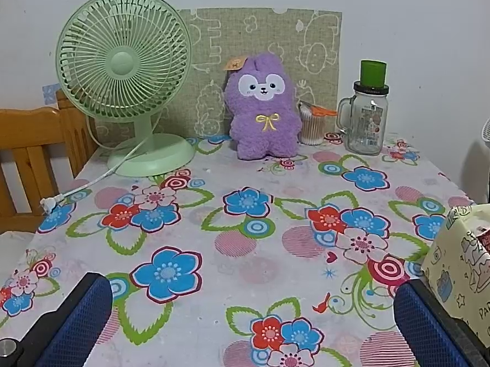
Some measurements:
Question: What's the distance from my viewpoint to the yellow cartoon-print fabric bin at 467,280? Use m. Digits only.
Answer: 0.262

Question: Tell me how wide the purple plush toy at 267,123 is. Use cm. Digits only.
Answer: 12.1

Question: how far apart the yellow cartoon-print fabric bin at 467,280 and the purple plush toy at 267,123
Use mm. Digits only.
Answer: 450

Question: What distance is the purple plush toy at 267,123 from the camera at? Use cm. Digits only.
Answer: 62.8

